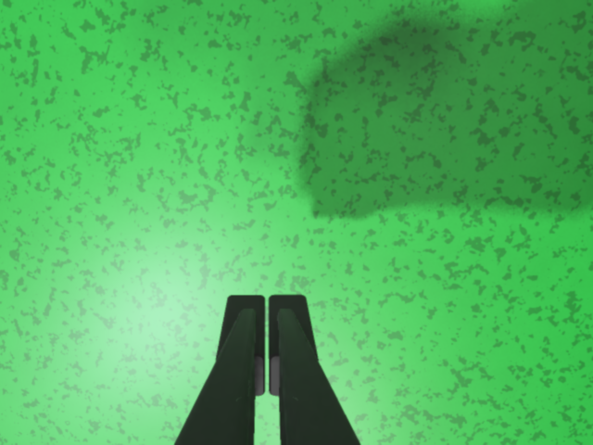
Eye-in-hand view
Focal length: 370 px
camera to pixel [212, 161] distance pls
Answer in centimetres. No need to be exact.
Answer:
16 centimetres.
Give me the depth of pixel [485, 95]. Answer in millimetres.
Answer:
151 millimetres.
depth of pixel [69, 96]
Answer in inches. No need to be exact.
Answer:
6 inches.
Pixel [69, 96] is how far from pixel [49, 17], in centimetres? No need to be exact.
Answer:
3 centimetres.
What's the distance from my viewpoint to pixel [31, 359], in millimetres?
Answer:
177 millimetres.
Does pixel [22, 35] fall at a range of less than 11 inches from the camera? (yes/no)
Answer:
Yes.
